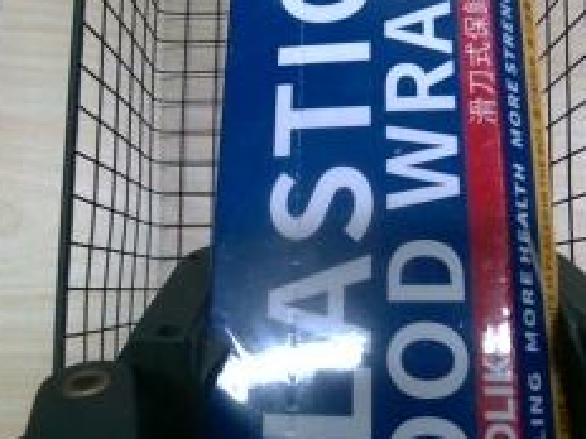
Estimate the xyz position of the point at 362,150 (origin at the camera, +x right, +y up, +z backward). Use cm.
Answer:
(1.1, 1.0, -8.3)

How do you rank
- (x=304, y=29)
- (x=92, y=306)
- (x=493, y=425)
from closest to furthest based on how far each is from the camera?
1. (x=493, y=425)
2. (x=304, y=29)
3. (x=92, y=306)

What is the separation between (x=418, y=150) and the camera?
0.082m

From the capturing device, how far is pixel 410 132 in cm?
8.3

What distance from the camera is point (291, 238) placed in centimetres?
8.1

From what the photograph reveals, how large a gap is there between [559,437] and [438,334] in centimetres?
2.1

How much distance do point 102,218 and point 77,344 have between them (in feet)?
0.175

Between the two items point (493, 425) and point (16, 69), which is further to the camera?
point (16, 69)

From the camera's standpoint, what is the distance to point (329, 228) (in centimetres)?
8.0

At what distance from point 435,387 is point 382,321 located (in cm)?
1.1

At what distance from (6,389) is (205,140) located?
132 mm

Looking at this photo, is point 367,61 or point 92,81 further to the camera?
point 92,81

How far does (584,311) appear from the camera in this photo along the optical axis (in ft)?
0.243

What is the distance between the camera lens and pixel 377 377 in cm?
7.3

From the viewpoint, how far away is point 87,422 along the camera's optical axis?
0.061 metres

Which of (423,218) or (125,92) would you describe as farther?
(125,92)

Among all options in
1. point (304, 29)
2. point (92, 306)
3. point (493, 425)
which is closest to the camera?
point (493, 425)

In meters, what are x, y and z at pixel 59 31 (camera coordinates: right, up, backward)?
(-0.100, 0.081, -0.244)

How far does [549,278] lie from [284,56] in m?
0.053

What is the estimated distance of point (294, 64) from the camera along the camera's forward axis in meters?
0.089

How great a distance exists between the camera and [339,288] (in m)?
0.077

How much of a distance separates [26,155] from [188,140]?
0.069 meters

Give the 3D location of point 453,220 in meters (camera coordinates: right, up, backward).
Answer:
(0.023, 0.000, -0.078)
